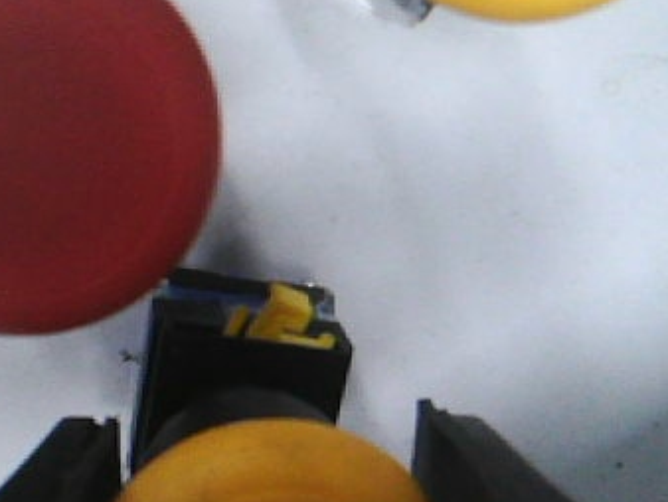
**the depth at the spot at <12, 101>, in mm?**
86 mm

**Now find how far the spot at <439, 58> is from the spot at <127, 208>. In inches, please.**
3.6 in

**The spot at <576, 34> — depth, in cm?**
17.3 cm

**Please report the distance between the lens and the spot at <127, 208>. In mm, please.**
91 mm

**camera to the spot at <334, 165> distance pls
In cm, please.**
17.1 cm

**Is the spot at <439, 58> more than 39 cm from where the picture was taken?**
no

